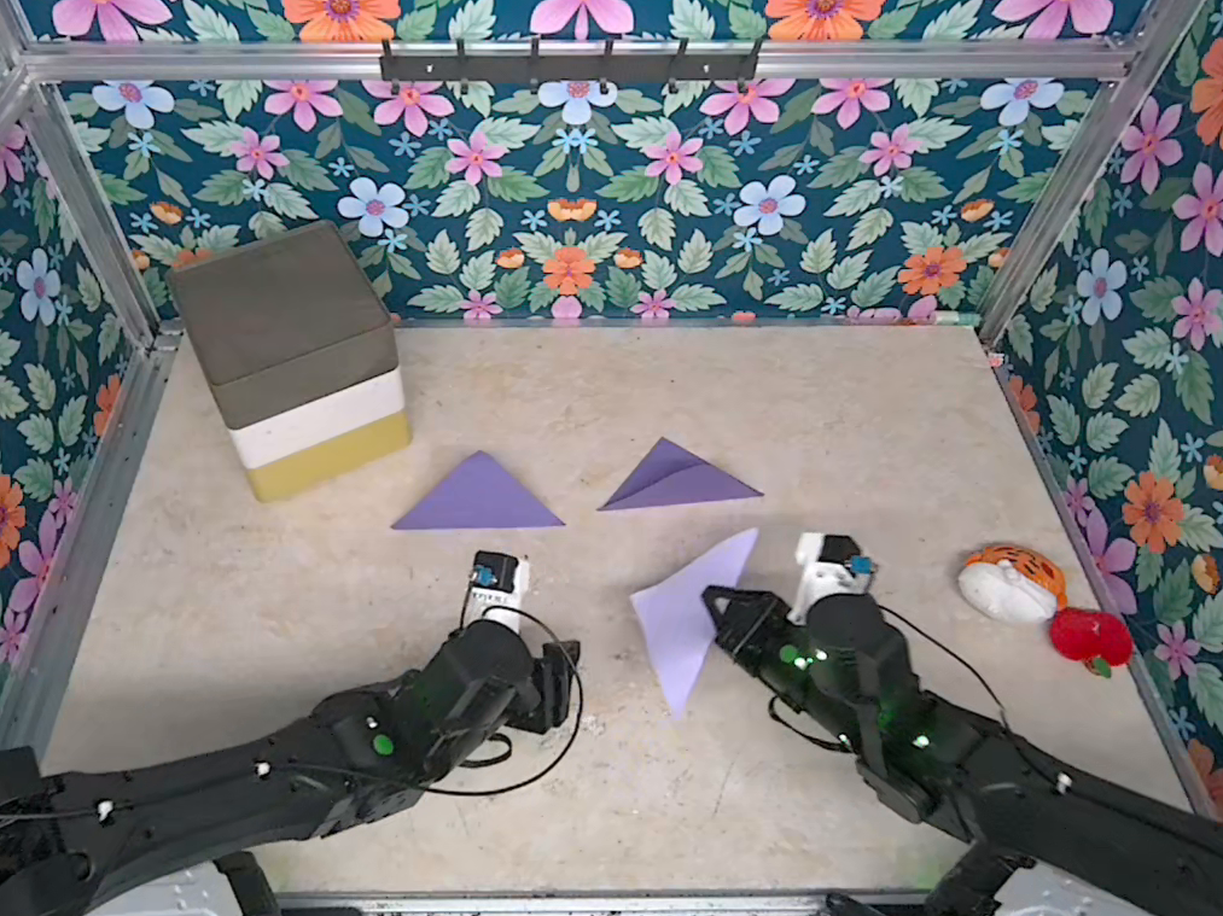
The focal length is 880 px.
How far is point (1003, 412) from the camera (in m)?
1.140
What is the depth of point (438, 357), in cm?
120.1
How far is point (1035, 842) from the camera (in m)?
0.556
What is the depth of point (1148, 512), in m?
0.965
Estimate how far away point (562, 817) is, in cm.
82.8
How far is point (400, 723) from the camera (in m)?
0.640
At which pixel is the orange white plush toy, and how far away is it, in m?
(1007, 582), 0.907 m
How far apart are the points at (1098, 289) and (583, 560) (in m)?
0.690
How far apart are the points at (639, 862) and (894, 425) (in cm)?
62.5
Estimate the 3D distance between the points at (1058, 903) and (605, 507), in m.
0.559
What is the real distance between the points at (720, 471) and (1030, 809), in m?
0.553
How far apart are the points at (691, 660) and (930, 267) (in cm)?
69.8
